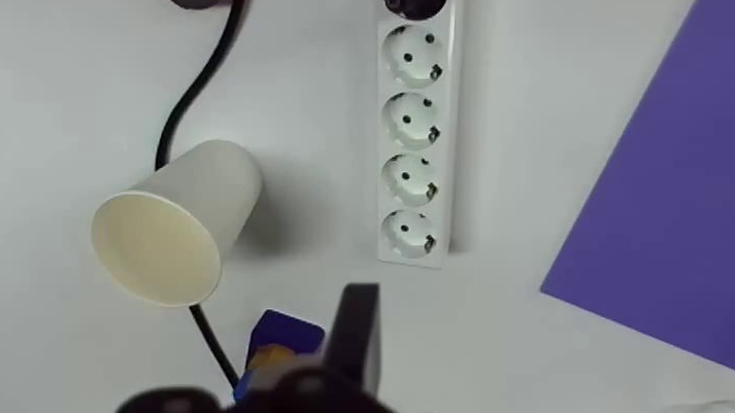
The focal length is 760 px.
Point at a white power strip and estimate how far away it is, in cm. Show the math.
Location: (415, 108)
Edges: (377, 56), (459, 61)
Span in the image = √((459 − 377)² + (61 − 56)²) = 82 px
Real span ≈ 5.0 cm
Distance = focal length × real span ÷ span in the image = 760 × 5.0 ÷ 82 = 46.3 cm
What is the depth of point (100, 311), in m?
0.678
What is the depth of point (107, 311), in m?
0.676
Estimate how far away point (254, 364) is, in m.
0.609
